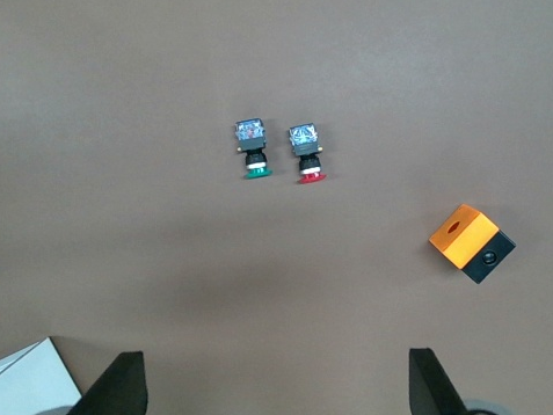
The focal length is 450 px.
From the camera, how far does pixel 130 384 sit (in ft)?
0.469

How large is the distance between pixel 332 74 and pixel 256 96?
109 millimetres

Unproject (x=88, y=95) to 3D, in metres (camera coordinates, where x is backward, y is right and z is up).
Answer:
(-0.643, -0.263, 0.158)

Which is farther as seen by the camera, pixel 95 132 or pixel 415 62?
pixel 95 132

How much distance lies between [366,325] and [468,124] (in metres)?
0.327

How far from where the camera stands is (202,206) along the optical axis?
658mm

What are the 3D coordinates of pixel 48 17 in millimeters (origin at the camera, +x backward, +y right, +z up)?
(-629, -314, 262)

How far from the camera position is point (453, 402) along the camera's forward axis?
4.47 inches

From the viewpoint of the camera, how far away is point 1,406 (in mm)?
585

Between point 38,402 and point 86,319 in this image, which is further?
point 86,319

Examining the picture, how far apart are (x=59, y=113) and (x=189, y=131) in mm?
187

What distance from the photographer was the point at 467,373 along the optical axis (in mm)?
670

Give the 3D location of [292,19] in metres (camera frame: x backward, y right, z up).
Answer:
(-0.600, 0.022, 0.256)

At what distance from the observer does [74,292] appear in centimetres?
69.8

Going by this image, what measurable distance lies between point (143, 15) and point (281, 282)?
42.2 centimetres

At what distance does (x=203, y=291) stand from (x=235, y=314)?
0.196 feet

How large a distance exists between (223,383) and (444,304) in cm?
35.8

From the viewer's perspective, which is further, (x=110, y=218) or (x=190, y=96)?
(x=110, y=218)

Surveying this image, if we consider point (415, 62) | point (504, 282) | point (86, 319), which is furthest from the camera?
point (86, 319)

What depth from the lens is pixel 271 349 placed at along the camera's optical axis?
2.261 feet

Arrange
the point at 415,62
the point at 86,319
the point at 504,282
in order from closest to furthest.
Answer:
the point at 415,62 < the point at 504,282 < the point at 86,319

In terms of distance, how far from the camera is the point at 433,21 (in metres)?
0.583

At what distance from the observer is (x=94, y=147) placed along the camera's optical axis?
0.656 meters
